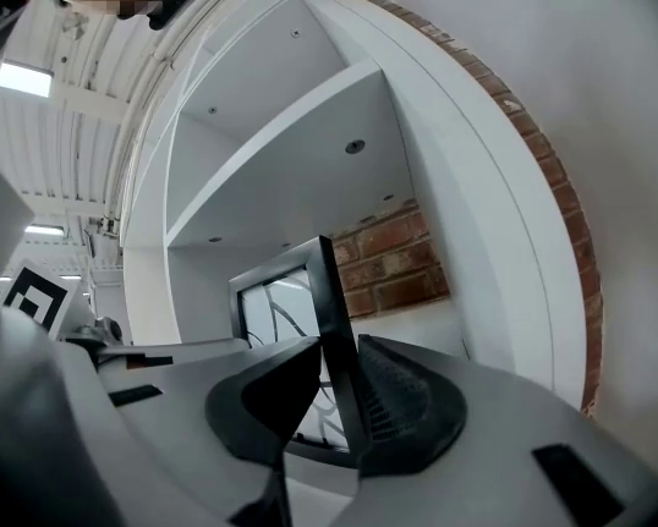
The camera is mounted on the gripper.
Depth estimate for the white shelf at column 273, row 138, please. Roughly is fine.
9 cm
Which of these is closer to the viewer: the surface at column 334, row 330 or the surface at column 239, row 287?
the surface at column 334, row 330
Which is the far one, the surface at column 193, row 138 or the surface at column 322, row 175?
the surface at column 193, row 138
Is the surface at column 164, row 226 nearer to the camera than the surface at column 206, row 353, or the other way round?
the surface at column 206, row 353
